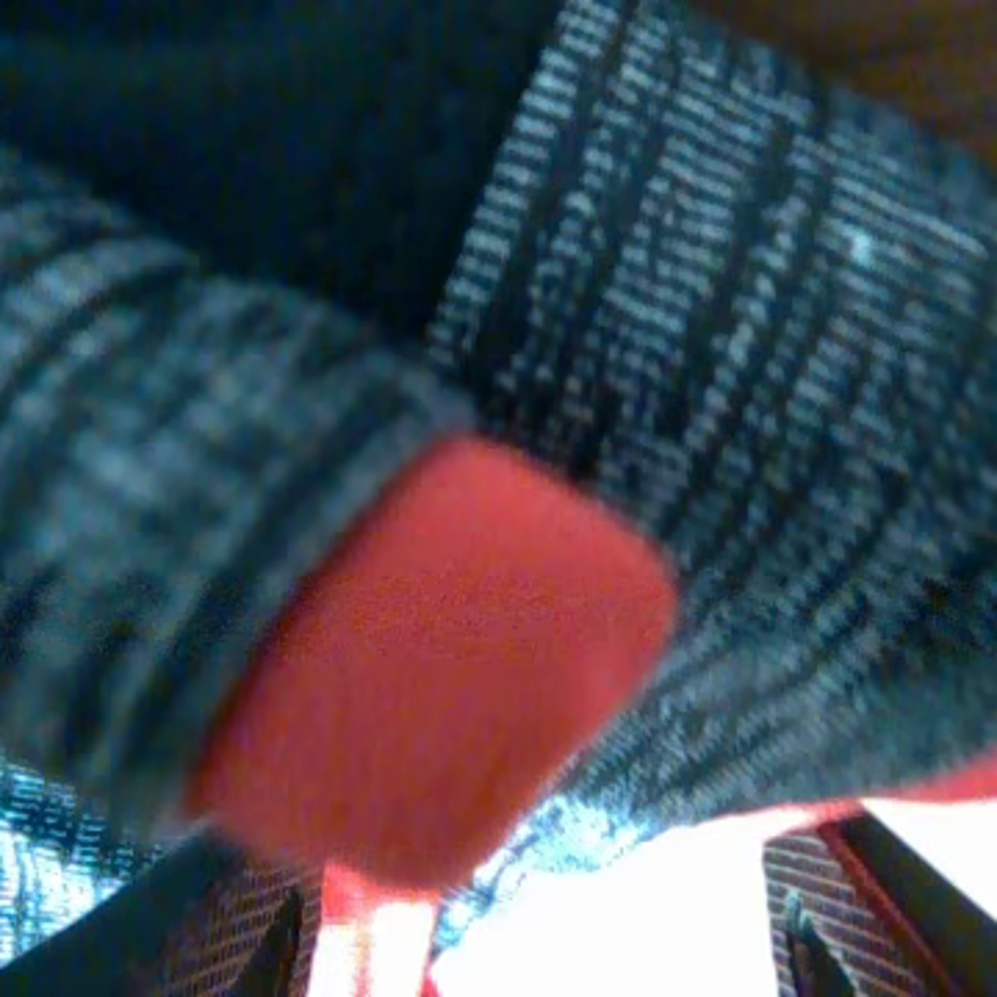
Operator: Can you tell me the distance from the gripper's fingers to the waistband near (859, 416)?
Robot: 5.7 centimeters.
